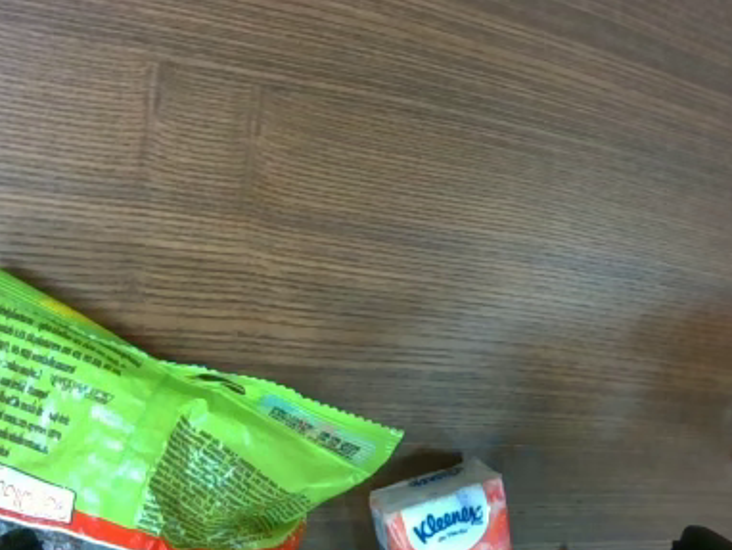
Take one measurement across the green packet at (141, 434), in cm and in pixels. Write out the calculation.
Actual span ≈ 5.7 cm
Opposite edges: (98, 541), (171, 362)
Span in the image = sqrt((171 - 98)^2 + (541 - 362)^2) = 193 px
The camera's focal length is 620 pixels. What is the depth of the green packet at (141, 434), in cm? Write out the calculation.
Depth = focal length * actual span / span in the image = 620 * 5.7 / 193 = 18.3 cm
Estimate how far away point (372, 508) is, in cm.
25.3
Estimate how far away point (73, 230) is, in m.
0.210
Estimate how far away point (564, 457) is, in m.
0.301
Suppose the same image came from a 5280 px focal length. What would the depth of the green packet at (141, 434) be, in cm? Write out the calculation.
Depth = focal length * actual span / span in the image = 5280 * 5.7 / 193 = 155.9 cm
